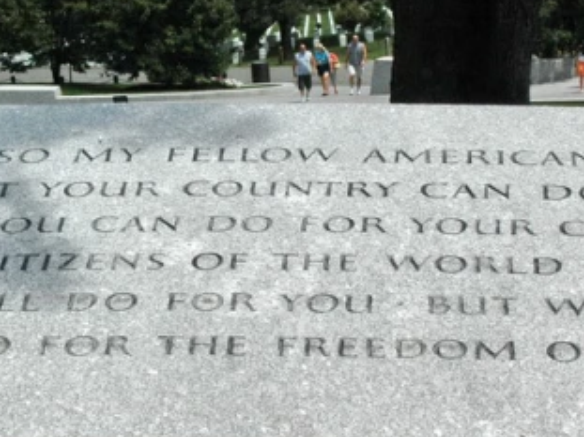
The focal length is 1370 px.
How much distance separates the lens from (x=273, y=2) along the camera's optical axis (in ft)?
158

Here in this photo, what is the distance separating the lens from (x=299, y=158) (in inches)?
220

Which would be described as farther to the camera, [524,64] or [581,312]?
[524,64]

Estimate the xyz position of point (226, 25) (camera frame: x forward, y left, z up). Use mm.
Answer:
(38557, 1850, 5428)

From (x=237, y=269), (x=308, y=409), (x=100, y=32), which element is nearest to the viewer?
(x=308, y=409)

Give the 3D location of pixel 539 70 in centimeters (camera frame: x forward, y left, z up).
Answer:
(3791, -676, 405)

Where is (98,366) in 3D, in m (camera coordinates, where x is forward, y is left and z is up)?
(4.21, 0.60, -0.46)

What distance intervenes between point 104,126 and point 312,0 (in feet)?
143

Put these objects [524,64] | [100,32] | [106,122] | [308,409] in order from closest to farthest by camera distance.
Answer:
[308,409] → [106,122] → [524,64] → [100,32]

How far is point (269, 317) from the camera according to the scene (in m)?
4.44

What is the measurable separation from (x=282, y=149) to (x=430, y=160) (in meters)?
0.61

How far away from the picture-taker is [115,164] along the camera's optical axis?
5535 millimetres

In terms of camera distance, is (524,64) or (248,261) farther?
(524,64)

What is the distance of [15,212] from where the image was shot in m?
5.15

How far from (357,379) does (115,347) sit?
77 cm

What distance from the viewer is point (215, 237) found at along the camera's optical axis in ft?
16.2

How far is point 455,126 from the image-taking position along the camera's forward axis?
5850mm

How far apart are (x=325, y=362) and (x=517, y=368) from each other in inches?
22.7

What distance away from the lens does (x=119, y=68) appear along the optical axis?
39635 millimetres

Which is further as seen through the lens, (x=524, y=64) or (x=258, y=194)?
(x=524, y=64)

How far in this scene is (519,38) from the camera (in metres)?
12.9

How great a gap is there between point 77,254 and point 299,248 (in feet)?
2.58

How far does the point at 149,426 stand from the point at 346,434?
0.56 m
